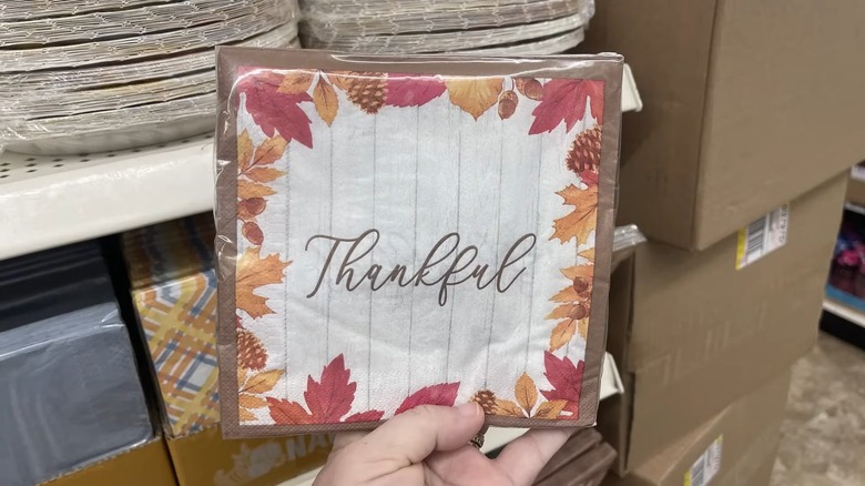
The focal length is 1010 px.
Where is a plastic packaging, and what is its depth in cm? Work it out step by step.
Position in the image: (411, 238)
Endpoints: (219, 281), (614, 188)
Size in the image = sqrt((614 - 219)**2 + (281 - 188)**2) = 406 px
True size ~ 20.3 cm
Distance from the camera = focal length * true size / size in the image = 1010 * 20.3 / 406 = 50.5 cm
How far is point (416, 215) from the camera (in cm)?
49.9
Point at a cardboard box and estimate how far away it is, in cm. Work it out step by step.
Position in the image: (712, 325)
Endpoints: (599, 427), (845, 183)
Size in the image = sqrt((845 - 599)**2 + (427 - 183)**2) = 346 px
True size ~ 29.7 cm
Distance from the camera = focal length * true size / size in the image = 1010 * 29.7 / 346 = 86.7 cm
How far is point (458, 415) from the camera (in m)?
0.520
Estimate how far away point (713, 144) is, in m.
0.677
